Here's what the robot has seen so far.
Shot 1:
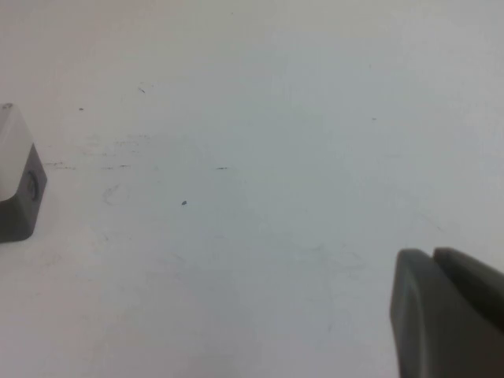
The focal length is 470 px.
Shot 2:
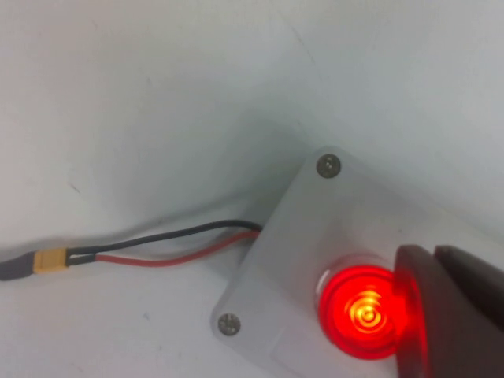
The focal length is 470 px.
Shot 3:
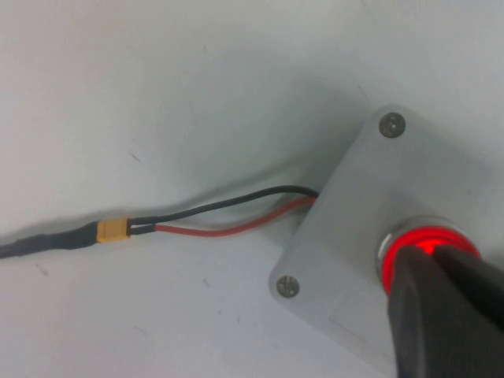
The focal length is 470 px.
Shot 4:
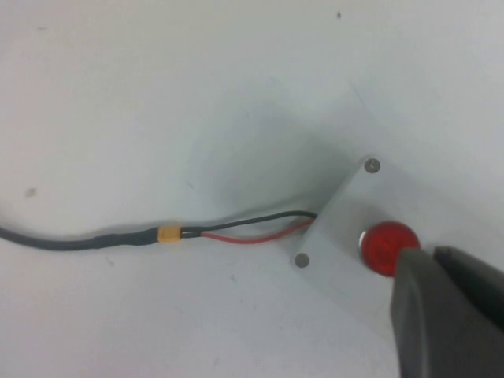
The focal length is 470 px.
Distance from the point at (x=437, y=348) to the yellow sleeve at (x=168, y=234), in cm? ~25.3 centimetres
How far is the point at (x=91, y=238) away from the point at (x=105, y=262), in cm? The distance is about 2.0 centimetres.
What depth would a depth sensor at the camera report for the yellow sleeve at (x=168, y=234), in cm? Estimated at 31.6 centimetres.
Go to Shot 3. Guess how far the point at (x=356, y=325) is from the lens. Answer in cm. About 14.8 centimetres.
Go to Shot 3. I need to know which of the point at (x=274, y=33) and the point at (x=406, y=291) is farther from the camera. The point at (x=274, y=33) is deeper.
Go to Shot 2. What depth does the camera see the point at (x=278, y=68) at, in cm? 21.7 centimetres, roughly.
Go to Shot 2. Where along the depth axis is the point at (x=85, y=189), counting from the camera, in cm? It's 23.1 centimetres away.
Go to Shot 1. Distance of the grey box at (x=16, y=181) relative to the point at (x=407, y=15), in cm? approx 46.4 centimetres
